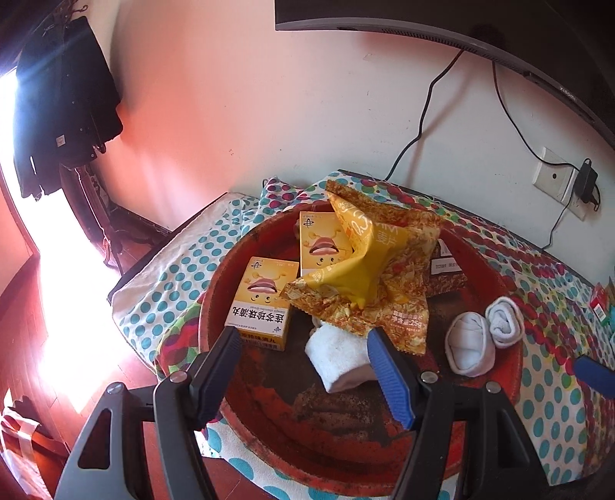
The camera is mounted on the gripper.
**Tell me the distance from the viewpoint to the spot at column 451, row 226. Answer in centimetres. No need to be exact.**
35 centimetres, roughly.

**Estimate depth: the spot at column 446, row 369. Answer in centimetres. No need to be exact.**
I'd say 18 centimetres.

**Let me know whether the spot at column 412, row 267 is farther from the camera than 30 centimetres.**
no

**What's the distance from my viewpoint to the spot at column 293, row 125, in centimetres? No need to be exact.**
That's 47 centimetres.

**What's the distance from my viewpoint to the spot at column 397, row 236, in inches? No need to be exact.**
Close to 6 inches.

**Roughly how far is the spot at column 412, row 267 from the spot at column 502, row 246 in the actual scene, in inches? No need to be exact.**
Approximately 12 inches.

